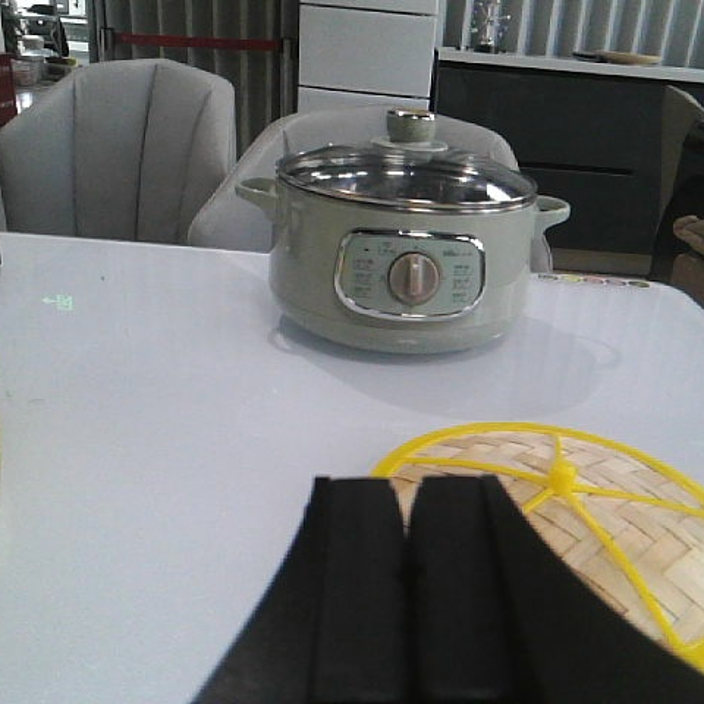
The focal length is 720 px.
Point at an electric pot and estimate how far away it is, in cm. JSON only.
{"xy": [401, 253], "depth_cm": 56.3}
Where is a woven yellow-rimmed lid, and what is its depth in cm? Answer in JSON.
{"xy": [643, 534], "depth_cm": 37.7}
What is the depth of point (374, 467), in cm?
44.2
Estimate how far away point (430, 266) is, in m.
0.57
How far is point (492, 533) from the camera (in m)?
0.10
